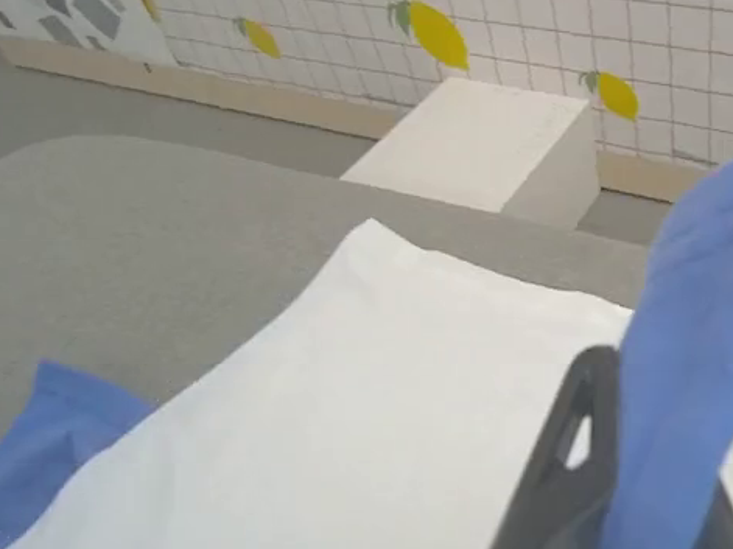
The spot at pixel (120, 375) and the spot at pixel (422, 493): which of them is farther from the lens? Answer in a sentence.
My answer is the spot at pixel (120, 375).
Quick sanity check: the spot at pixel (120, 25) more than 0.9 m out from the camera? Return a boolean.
true
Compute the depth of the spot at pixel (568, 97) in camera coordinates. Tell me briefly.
0.981 m, roughly.
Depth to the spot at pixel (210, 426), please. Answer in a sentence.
The spot at pixel (210, 426) sits about 0.412 m away.
